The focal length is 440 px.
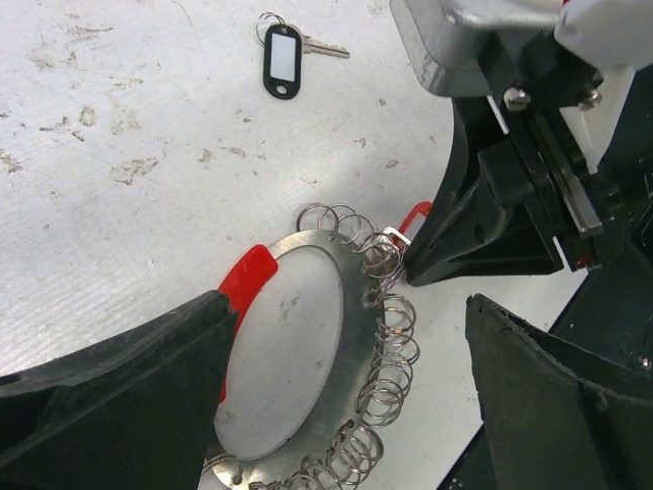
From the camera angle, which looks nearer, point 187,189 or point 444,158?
point 187,189

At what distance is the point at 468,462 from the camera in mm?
244

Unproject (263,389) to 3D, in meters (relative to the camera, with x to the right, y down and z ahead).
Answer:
(-0.030, 0.069, 0.214)

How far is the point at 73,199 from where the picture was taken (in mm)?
207

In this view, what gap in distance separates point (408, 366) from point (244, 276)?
0.105 metres

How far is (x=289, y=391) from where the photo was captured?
0.715 feet

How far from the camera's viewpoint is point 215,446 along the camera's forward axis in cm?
20.0

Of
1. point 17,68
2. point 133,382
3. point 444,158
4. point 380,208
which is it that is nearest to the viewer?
point 133,382

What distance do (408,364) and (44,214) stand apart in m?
0.193

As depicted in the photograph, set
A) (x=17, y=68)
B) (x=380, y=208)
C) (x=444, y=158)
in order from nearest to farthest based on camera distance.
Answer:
(x=17, y=68) → (x=380, y=208) → (x=444, y=158)

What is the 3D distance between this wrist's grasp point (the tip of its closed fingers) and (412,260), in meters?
0.096

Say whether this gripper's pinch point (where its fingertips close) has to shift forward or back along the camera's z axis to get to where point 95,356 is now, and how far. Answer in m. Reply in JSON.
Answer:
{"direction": "back", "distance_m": 0.058}

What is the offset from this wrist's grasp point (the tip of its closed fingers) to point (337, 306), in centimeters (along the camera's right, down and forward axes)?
(-0.1, 1.5, 9.1)

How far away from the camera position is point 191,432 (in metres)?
0.115

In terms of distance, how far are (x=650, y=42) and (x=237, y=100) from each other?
202 millimetres

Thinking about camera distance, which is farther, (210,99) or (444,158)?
(444,158)

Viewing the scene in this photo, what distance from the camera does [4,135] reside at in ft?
0.668

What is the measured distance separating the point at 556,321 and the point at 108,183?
0.963 feet

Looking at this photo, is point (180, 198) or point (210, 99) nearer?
point (180, 198)

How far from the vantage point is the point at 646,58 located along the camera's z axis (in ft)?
0.324

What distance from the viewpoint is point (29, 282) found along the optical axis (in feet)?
0.628

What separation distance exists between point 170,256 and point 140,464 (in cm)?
13.5

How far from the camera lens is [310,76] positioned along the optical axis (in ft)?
0.903

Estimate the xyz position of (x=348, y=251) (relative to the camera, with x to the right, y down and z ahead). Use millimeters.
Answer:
(13, 4, 251)

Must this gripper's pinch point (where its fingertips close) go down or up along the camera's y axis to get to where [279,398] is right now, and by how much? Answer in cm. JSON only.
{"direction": "down", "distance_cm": 5.6}

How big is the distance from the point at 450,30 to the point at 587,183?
72mm

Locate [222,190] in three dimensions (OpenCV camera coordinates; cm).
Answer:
(-5.3, -2.8, 23.4)
